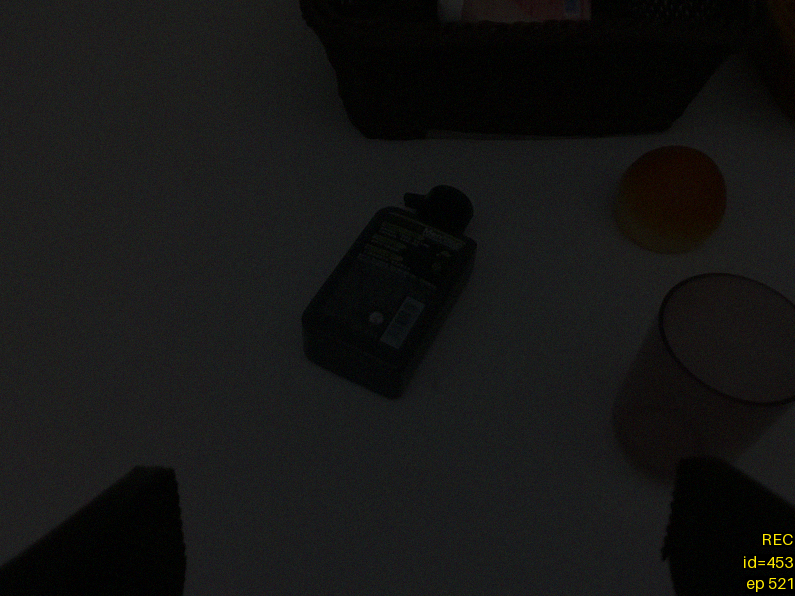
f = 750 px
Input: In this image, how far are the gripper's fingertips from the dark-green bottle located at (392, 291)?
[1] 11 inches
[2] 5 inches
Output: [1] 11 inches
